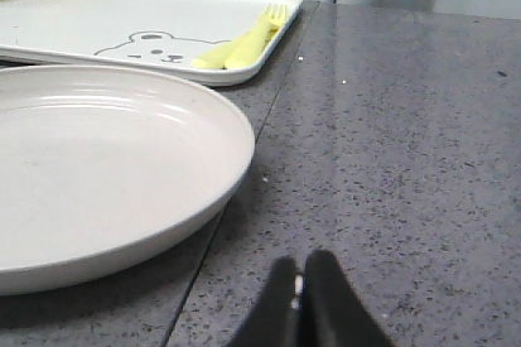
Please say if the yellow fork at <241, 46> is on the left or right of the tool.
Left.
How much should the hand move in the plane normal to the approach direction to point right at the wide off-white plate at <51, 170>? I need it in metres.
0.125 metres to the left; 0.055 metres down.
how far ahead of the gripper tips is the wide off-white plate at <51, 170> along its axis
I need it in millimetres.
185 millimetres.
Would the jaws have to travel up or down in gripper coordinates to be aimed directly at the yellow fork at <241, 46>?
Down.
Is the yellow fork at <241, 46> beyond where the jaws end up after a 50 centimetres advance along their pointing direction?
No.
